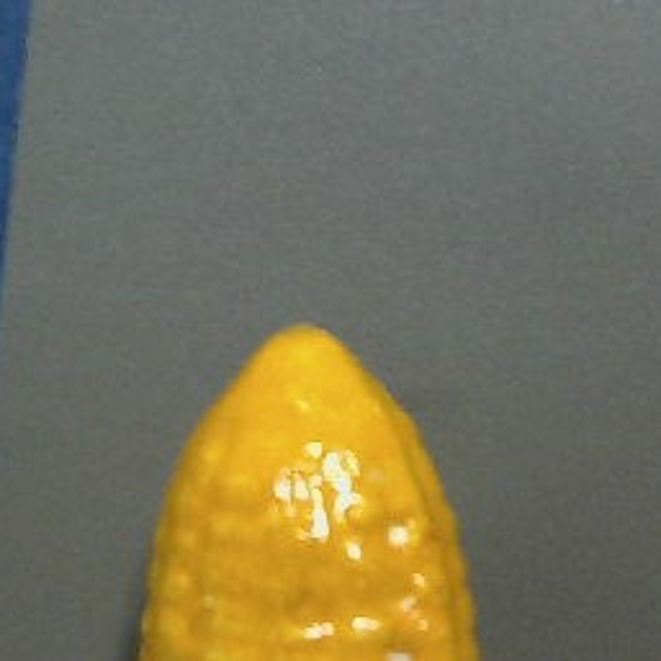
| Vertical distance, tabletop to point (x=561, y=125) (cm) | 0.0 |
